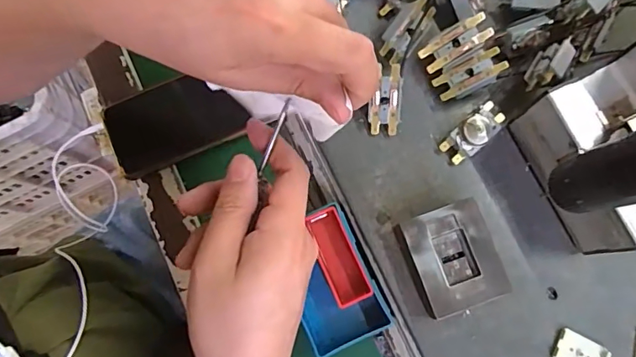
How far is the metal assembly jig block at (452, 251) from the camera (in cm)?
39.4
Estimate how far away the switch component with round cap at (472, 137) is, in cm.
41.5
